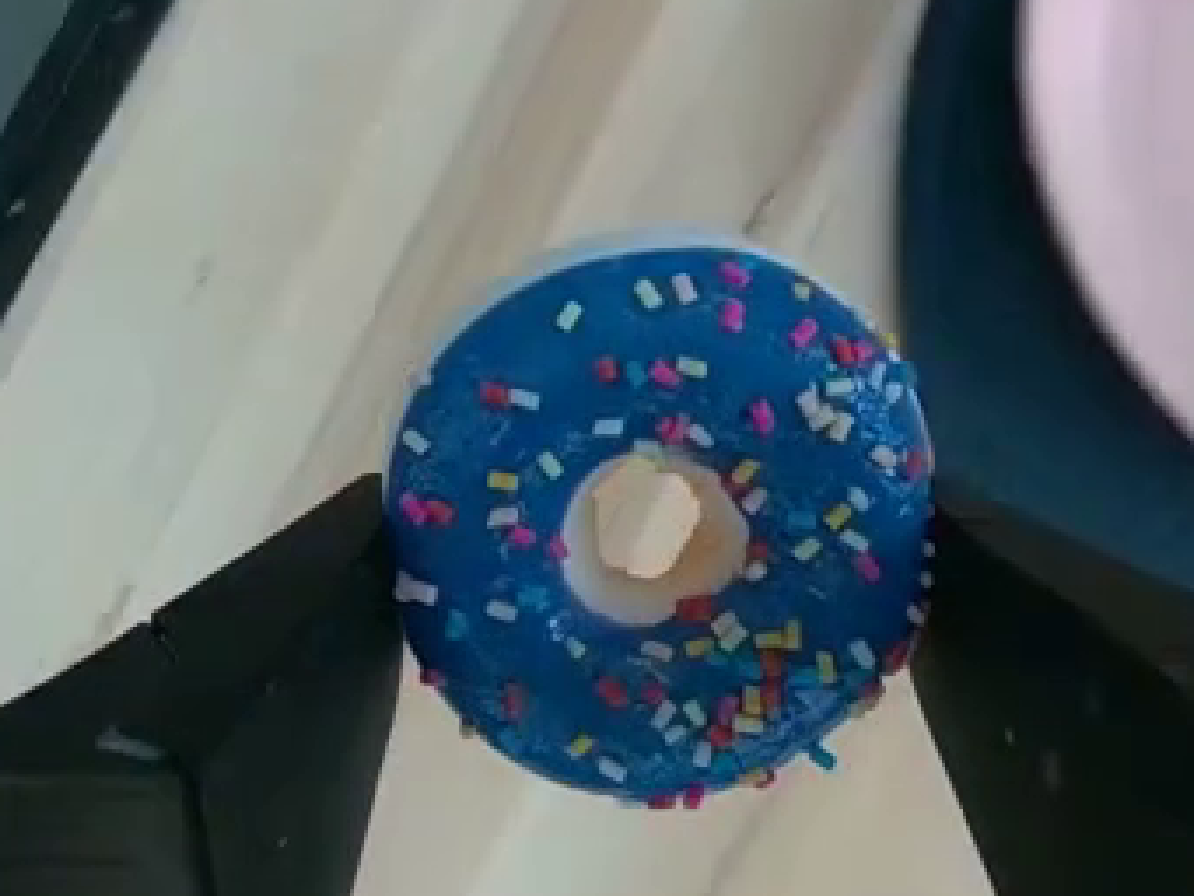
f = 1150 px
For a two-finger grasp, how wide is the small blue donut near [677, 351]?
4.3 cm
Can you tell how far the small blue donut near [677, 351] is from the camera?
8.9 cm
